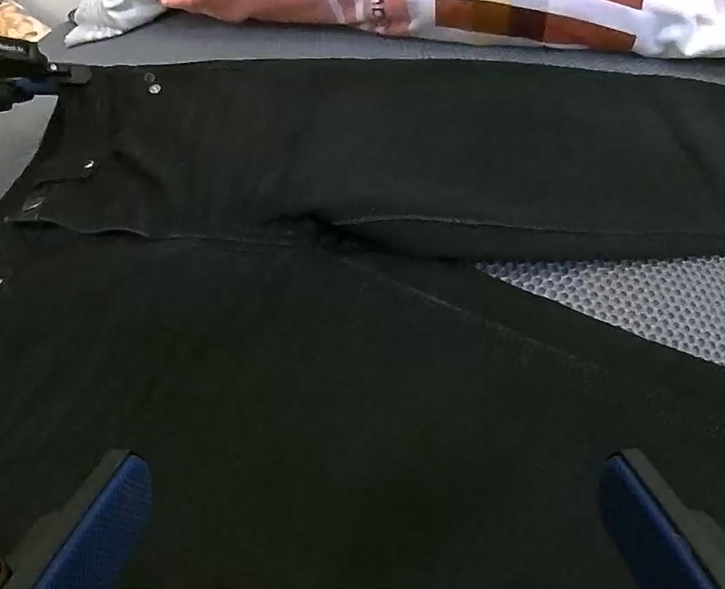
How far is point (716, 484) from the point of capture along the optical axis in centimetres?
17.6

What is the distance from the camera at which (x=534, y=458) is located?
0.642 feet

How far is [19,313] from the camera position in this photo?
0.26m

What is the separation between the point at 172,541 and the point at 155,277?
0.13m

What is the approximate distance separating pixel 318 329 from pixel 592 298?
5.28 inches

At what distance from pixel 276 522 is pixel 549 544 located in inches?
4.03

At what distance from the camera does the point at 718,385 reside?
203mm

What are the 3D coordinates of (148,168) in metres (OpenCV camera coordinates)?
(-0.143, -0.084, 0.338)

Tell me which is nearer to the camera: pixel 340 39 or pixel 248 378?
pixel 248 378

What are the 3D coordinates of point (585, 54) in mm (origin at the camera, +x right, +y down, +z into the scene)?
(190, -207, 408)

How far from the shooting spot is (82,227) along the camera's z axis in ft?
0.96

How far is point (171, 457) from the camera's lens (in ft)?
0.70

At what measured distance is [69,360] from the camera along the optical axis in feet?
0.80

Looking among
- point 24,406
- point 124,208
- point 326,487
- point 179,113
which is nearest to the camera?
point 326,487

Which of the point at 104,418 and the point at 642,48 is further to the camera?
the point at 642,48

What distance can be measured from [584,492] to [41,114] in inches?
22.12

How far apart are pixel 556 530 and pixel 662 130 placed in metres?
0.29

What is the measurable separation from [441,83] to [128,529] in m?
0.36

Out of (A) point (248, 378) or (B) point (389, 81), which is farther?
(B) point (389, 81)

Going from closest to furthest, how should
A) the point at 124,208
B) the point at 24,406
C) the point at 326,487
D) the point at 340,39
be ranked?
the point at 326,487
the point at 24,406
the point at 124,208
the point at 340,39

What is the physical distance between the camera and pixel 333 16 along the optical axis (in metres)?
0.45

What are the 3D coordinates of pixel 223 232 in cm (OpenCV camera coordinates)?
(-7.3, -3.3, 28.1)

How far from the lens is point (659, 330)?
237 mm
